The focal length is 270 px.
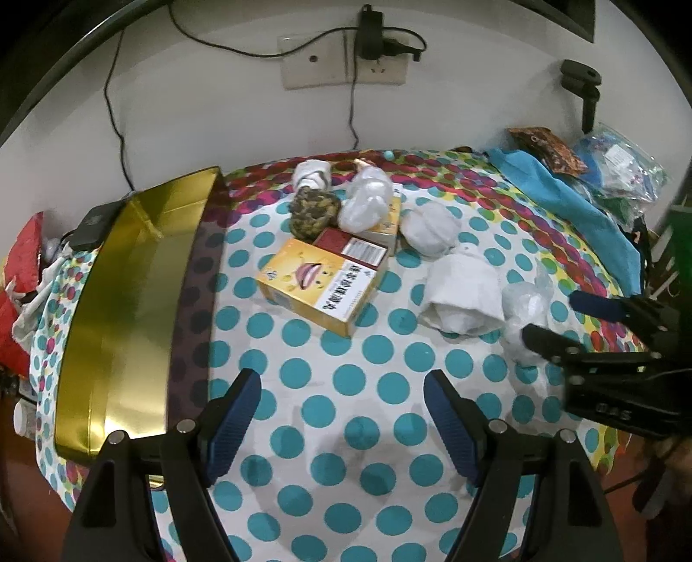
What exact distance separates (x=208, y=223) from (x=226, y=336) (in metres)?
0.116

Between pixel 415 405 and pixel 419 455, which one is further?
pixel 415 405

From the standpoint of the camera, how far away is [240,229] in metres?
0.283

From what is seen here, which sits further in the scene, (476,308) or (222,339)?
(222,339)

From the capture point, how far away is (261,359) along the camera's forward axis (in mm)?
200

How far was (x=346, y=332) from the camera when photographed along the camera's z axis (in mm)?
197

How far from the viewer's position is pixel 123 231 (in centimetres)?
25.4

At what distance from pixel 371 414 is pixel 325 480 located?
0.058 m

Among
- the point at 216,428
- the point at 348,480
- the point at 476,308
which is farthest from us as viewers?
the point at 476,308

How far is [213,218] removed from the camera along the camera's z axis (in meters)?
0.248

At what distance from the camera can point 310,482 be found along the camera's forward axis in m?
0.149

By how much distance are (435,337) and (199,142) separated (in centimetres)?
41.4

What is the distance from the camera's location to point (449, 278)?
0.184m

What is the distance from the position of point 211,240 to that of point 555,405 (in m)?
0.357

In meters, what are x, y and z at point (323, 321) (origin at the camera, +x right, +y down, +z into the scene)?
(-0.014, 0.017, 0.200)

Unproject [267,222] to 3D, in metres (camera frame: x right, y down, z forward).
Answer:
(-0.085, -0.087, 0.286)

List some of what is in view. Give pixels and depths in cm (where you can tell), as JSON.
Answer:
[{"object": "red carton", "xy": [350, 249], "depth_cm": 21.9}, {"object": "gold tin box", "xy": [130, 303], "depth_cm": 23.1}, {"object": "yellow carton", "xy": [316, 285], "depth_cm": 19.9}, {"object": "polka-dot cloth", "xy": [346, 432], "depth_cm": 16.8}, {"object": "folded white cloth", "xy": [463, 294], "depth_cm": 17.5}, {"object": "wall socket", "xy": [346, 56]}]

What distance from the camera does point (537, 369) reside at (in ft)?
0.588
